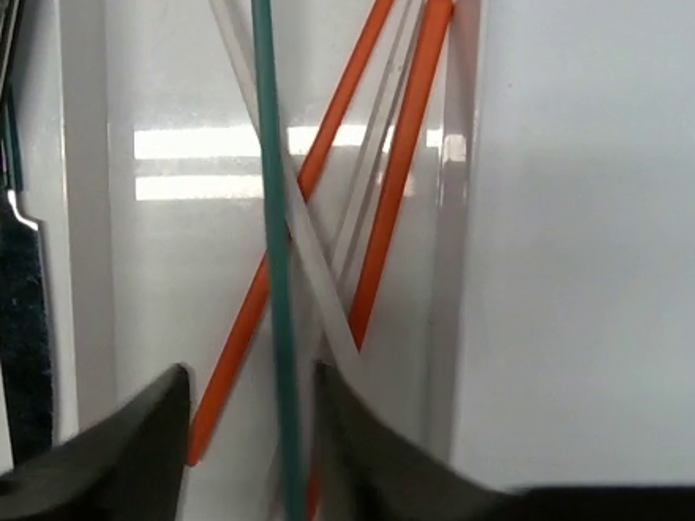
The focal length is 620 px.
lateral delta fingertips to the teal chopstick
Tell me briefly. Best guess: 0.5 inches right.
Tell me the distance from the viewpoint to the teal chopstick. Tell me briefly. Roughly 7.9 inches.
